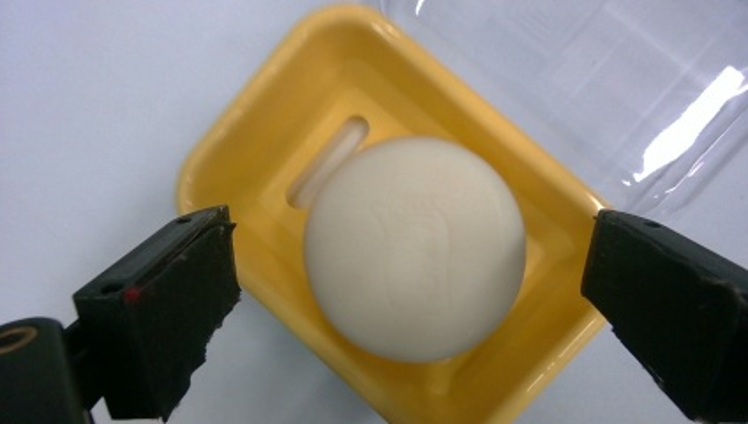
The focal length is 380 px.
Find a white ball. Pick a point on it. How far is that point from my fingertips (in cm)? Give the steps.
Where the fingertips would meet: at (406, 237), depth ≈ 11.4 cm
White ball: at (415, 246), depth ≈ 10.2 cm
Forward = object depth − fingertip depth = 10.2 − 11.4 = -1.2 cm
Right of the fingertips ≈ 0.1 cm
Down from the fingertips ≈ 0.2 cm
Total distance = √(forward² + right² + down²) = √((-1.2)² + 0.1² + 0.2²) = 1.2 cm
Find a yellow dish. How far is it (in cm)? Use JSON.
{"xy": [265, 151], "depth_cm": 13.7}
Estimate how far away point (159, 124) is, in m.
0.16
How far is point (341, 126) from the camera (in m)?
0.14
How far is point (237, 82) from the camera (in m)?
0.16
